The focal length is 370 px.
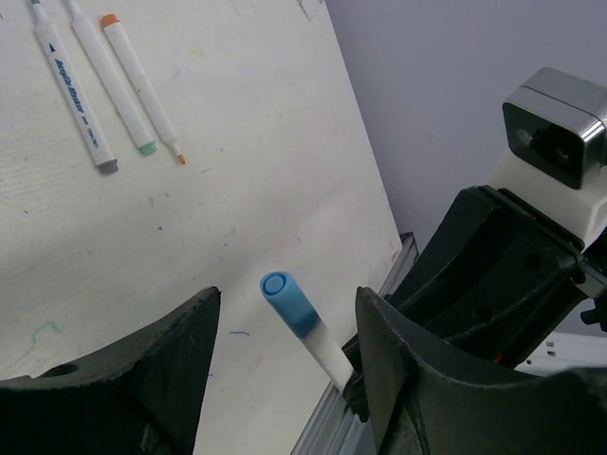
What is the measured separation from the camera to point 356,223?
0.555 meters

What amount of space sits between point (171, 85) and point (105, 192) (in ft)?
0.373

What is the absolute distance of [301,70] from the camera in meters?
0.489

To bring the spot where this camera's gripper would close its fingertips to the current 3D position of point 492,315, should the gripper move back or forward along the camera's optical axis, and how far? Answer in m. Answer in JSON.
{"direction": "forward", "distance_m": 0.023}

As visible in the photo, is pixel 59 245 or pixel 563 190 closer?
pixel 563 190

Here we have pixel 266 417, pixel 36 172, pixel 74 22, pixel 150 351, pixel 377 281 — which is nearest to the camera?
pixel 150 351

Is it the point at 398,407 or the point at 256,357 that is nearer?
the point at 398,407

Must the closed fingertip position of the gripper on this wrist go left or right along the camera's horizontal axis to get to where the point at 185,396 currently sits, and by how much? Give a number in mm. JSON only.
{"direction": "left", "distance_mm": 27}

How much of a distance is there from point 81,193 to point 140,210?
1.61 inches

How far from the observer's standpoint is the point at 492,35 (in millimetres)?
554

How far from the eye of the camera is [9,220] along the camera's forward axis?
0.643 ft

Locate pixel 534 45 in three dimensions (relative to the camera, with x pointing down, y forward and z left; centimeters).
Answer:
(-27.3, 53.7, -33.1)

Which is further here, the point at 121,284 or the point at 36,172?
the point at 121,284

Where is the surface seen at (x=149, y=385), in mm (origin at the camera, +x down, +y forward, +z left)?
(33, 79, 34)

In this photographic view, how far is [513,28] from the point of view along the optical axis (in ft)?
1.773

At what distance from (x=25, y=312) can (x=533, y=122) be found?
0.265m

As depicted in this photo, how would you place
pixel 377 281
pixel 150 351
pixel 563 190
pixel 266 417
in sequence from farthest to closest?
pixel 377 281 > pixel 266 417 > pixel 563 190 > pixel 150 351

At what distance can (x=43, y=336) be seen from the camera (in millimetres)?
200

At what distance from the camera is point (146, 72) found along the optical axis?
0.283m

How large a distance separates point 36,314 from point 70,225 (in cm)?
5.4

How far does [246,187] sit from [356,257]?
0.233m

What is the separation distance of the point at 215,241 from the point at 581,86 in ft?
0.865

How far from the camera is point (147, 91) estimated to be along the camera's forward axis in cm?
27.2

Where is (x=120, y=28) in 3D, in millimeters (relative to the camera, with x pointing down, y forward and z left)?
(-145, 263, 136)

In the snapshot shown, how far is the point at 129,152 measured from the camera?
0.261 metres

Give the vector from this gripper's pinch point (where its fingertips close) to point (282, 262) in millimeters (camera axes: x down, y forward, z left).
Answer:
(9, 241, 21)

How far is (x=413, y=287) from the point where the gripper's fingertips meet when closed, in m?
0.079
